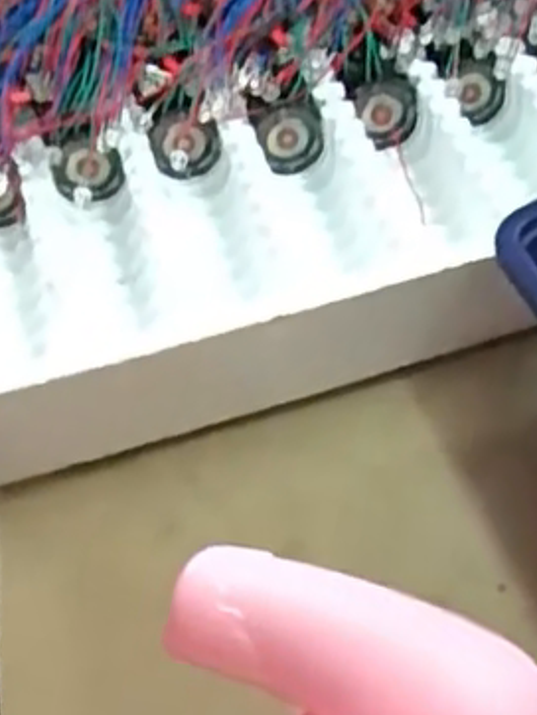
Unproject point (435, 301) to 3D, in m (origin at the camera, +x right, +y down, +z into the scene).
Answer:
(0.046, -0.016, 0.322)

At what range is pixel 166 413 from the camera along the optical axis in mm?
329

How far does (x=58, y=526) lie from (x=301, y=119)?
15.5 centimetres

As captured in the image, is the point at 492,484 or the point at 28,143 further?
the point at 28,143

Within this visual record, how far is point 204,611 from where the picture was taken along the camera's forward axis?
0.19m

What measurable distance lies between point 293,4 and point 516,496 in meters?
0.19

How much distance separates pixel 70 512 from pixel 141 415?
0.03 m

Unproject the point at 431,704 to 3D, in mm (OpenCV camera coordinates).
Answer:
(26, 55, 183)

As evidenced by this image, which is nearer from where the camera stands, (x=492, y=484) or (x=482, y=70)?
(x=492, y=484)

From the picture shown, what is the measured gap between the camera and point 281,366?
324mm

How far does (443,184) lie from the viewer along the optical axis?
377 mm

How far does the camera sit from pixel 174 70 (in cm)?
39.5

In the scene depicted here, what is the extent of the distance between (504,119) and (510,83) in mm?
13

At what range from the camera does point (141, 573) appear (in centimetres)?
31.1

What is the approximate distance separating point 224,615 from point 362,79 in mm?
248

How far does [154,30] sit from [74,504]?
171mm

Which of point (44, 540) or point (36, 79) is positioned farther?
point (36, 79)

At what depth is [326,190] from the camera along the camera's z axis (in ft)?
1.26

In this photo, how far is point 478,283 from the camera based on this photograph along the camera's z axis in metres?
0.32

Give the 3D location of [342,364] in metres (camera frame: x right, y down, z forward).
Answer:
(0.021, 0.002, 0.328)

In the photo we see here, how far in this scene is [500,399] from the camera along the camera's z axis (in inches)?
13.27
